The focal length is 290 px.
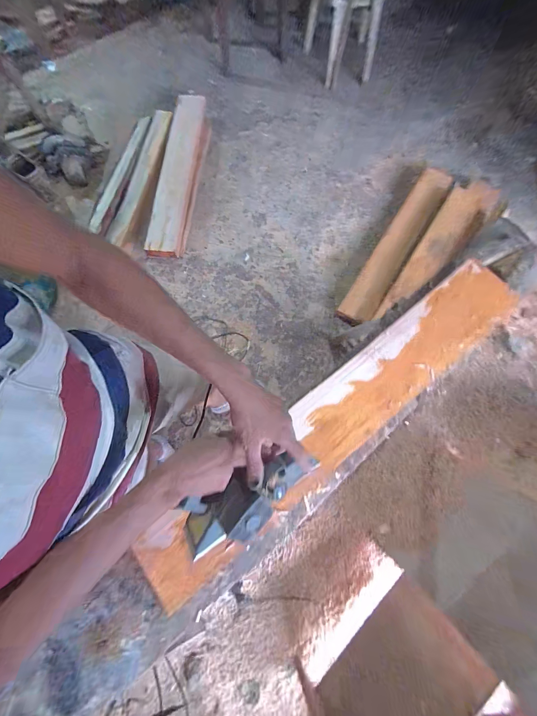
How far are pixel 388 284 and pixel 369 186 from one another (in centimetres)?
67.8

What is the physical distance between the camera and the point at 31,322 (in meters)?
0.283

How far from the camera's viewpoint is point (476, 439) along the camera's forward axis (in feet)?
4.277

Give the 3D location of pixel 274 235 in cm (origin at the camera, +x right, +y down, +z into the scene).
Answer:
(3.5, -68.7, 161.7)

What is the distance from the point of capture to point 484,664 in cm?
79.4

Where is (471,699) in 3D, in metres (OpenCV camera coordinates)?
(0.544, 0.913, 0.773)

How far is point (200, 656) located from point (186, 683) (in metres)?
0.094

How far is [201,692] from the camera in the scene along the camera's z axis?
1091 mm

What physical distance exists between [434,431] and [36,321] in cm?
145.6

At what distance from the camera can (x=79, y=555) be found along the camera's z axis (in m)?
0.352

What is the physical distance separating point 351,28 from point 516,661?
3086mm

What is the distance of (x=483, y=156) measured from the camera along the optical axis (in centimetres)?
177.8

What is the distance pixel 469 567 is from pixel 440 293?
88.4cm

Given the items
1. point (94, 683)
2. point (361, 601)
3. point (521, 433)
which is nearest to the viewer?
point (94, 683)

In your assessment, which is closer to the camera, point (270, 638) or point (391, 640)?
point (391, 640)

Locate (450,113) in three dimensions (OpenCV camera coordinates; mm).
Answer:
(1168, -1563, 1849)

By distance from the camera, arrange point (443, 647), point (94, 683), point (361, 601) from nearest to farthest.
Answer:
point (94, 683) → point (443, 647) → point (361, 601)

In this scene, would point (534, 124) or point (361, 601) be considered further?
point (534, 124)

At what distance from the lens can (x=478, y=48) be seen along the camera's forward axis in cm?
181.2

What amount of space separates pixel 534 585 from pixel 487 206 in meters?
1.687

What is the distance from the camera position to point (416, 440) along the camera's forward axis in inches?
51.30

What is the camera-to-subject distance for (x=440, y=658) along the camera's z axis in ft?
2.835

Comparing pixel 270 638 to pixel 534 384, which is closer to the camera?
pixel 270 638
